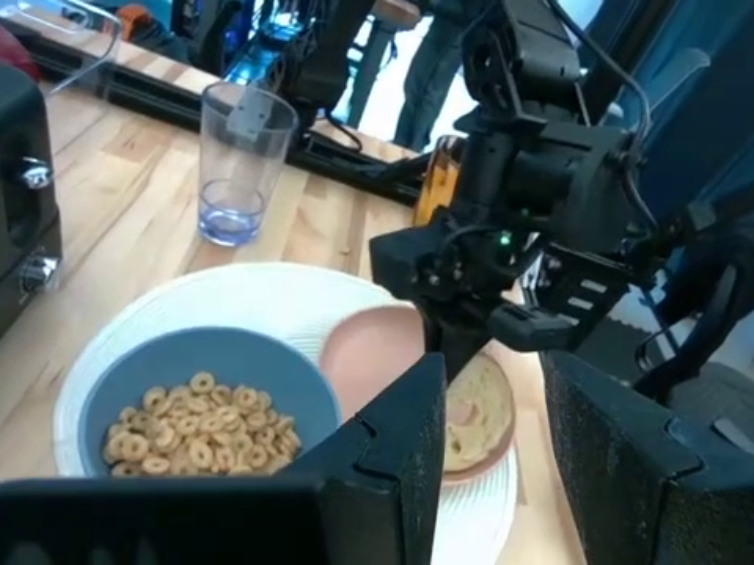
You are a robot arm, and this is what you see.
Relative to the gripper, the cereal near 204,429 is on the left.
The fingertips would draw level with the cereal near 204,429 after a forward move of 18.1 centimetres.
